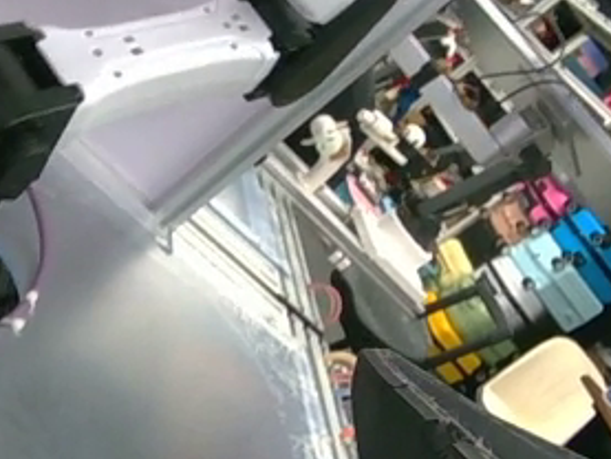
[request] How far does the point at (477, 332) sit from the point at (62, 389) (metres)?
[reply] 4.563
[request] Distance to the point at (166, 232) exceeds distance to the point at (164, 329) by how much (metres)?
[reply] 0.145
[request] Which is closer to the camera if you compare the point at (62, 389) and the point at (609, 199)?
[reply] point at (62, 389)
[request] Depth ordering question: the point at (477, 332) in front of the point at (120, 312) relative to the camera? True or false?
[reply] False
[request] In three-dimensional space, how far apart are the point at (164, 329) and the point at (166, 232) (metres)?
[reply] 0.170
